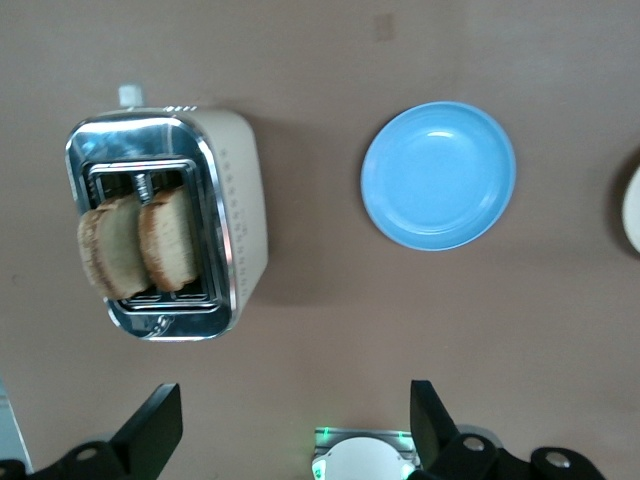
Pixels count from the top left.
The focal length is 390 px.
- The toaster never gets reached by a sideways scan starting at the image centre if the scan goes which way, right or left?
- right
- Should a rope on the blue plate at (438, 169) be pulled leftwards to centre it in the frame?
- yes
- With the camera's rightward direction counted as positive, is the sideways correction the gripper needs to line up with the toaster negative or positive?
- negative
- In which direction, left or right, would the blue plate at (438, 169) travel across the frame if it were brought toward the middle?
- left
